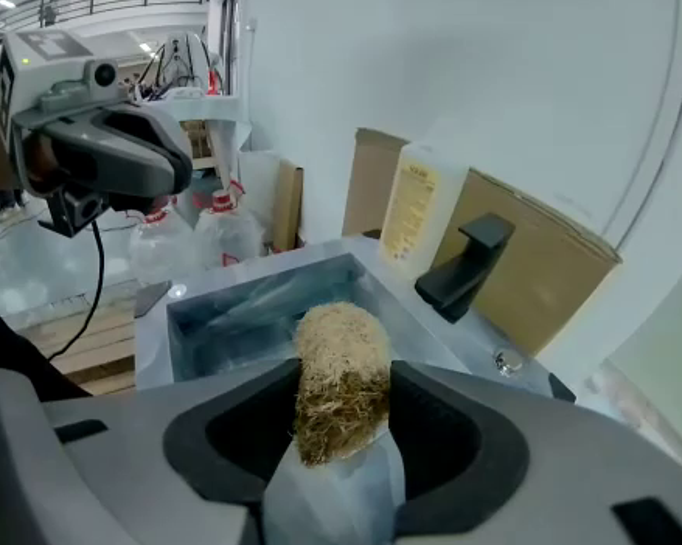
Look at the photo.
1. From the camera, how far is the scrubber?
99 millimetres.
